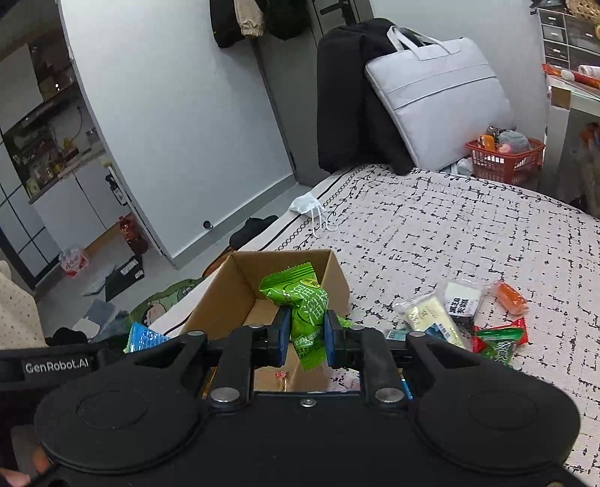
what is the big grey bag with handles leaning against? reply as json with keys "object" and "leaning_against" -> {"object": "grey bag", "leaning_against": "black jacket or cloth"}
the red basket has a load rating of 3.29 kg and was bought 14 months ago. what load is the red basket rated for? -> 3.29 kg
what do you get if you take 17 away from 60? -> 43
Quick check: how far is the red-and-green wrapper near <503, 337> from the orange jelly near <510, 296>? Give it in cm. Answer in JSON. -> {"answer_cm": 7.2}
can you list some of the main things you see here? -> cardboard box, snack packets, grey bag, red basket, face mask, black gripper
How far is the orange jelly near <510, 296> from me, looking through this camera? Give it in cm. Answer in JSON. -> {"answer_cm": 26.3}
In this picture, how far from the camera is the black-and-white labelled pack near <461, 300>? Give it in cm. Answer in JSON. -> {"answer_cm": 28.6}
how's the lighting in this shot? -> it's fairly even indoor light, with the kitchen area on the left looking darker.
